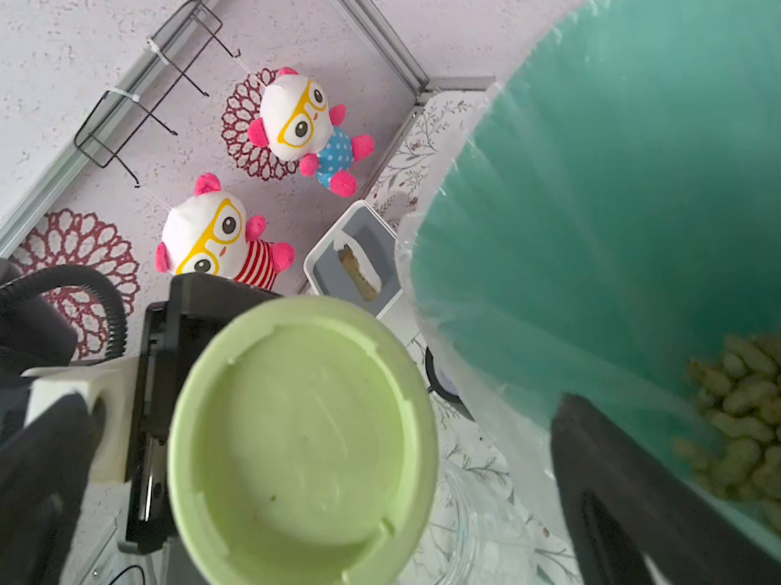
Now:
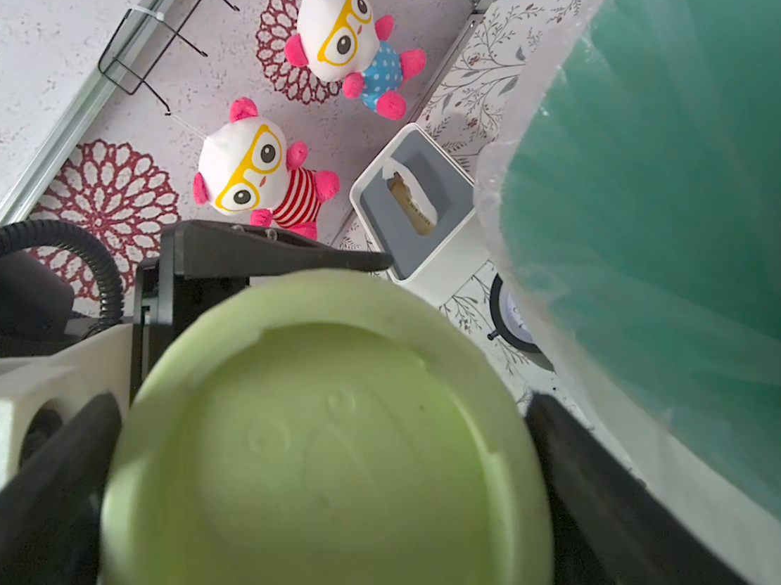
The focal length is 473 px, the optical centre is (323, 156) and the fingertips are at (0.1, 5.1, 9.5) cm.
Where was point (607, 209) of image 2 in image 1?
[493, 265]
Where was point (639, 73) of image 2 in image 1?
[511, 167]
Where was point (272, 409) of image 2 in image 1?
[274, 380]
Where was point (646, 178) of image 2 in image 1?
[524, 243]
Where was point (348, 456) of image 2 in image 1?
[320, 409]
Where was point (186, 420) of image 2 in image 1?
[222, 386]
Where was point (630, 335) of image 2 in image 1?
[509, 357]
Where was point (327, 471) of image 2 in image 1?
[308, 419]
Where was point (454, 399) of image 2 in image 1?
[385, 370]
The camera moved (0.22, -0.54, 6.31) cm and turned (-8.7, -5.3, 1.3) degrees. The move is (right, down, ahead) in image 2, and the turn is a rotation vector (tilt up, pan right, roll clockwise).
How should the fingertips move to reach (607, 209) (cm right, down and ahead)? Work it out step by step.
Same point in image 1: (493, 265)
Lens distortion: small
With the camera's turn undone = (493, 265) rotated by (8.7, 5.3, -1.3) degrees = (541, 190)
Disparity in x = 541 − 607 = -66 px
Pixels from centre = 541 − 323 = 218 px
Depth = (focal length × move right − pixels from centre × move ahead) / disparity = (473 × 0.22 − 218 × 6.31) / (-66) = (104.06 − 1375.58) / (-66) = -1271.52 / (-66) = 19.3 cm
Right of the camera ≈ 11.6 cm
Down from the camera ≈ 2.0 cm
Offset = (right, down, depth) − fingertips = (11.6, 2.0, 19.3) − (0.1, 5.1, 9.5) = (11.5, -3.1, 9.8) cm
Is that point where the fingertips would close? no
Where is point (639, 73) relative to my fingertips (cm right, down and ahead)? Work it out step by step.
Same point in image 1: (511, 167)
Lens distortion: small
With the camera's turn undone = (511, 167) rotated by (8.7, 5.3, -1.3) degrees = (565, 89)
Disparity in x = 565 − 639 = -74 px
Pixels from centre = 565 − 323 = 242 px
Depth = (focal length × move right − pixels from centre × move ahead) / disparity = (473 × 0.22 − 242 × 6.31) / (-74) = (104.06 − 1527.02) / (-74) = -1422.96 / (-74) = 19.2 cm
Right of the camera ≈ 12.9 cm
Down from the camera ≈ -3.2 cm
Offset = (right, down, depth) − fingertips = (12.9, -3.2, 19.2) − (0.1, 5.1, 9.5) = (12.8, -8.3, 9.7) cm
Is that point where the fingertips would close? no
